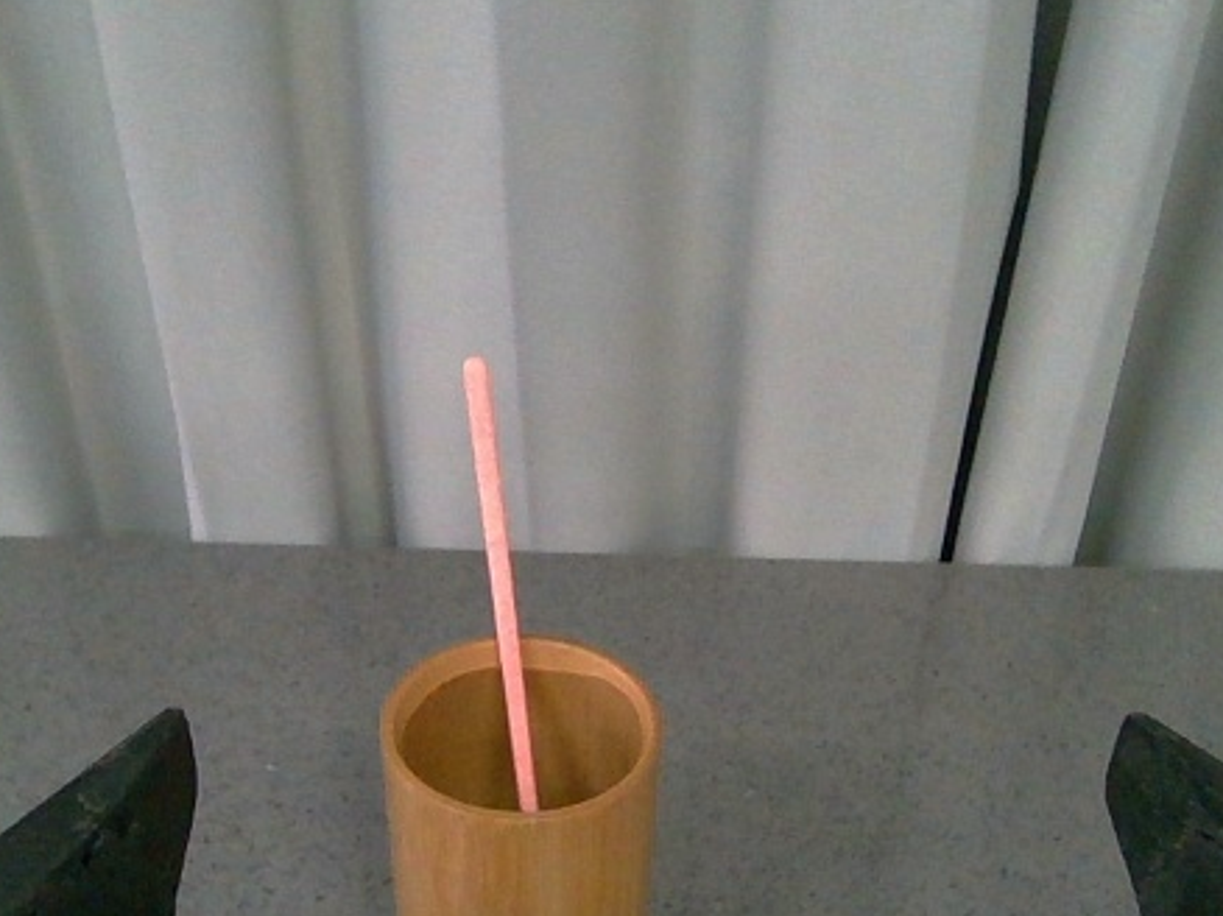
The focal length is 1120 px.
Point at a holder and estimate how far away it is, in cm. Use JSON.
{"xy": [515, 883], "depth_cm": 30.1}
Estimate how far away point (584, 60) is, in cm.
51.7
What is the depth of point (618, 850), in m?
0.311
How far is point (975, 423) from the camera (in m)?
0.623
